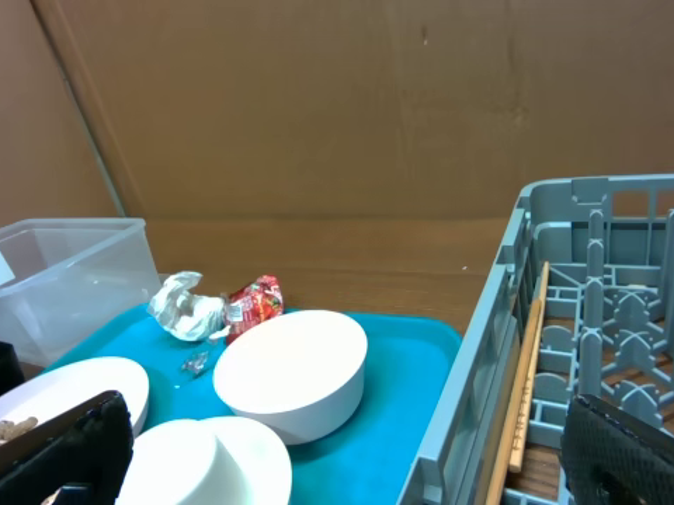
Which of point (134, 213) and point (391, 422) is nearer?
point (391, 422)

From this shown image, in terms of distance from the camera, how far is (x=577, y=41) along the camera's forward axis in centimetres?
48.2

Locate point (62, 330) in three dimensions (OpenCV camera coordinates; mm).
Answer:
(-302, 86, 505)

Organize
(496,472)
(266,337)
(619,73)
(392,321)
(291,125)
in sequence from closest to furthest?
(496,472), (266,337), (392,321), (619,73), (291,125)

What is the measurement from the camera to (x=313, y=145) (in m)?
0.705

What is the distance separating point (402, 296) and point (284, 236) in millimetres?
290

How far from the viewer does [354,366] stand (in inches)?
12.76

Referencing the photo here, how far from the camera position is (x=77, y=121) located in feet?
3.251

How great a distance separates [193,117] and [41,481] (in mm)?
808

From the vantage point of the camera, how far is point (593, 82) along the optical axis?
1.614 feet

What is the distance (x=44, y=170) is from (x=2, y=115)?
121 millimetres

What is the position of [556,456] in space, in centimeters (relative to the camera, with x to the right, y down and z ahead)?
(13.8, 12.8, 28.2)

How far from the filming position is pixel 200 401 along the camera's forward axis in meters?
0.400

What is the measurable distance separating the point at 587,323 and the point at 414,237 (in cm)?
28.7

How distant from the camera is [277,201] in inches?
31.27

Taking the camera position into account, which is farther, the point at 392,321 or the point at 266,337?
the point at 392,321

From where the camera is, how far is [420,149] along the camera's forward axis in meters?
0.623

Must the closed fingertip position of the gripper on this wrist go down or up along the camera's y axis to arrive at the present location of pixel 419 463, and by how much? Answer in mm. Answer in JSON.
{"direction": "down", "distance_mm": 51}

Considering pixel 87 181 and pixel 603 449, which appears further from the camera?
pixel 87 181

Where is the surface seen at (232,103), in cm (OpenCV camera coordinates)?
(-17.0, -24.4, 74.5)

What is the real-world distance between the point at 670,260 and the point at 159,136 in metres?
0.824

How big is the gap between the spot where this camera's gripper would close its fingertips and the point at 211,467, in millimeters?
161

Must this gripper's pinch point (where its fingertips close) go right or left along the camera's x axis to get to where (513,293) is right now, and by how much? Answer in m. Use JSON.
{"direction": "right", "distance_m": 0.123}

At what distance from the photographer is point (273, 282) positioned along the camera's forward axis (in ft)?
1.650

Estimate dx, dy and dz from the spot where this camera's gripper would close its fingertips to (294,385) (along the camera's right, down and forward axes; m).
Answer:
(-0.032, 0.060, 0.231)

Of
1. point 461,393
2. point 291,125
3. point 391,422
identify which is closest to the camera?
point 461,393

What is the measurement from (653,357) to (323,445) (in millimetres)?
247
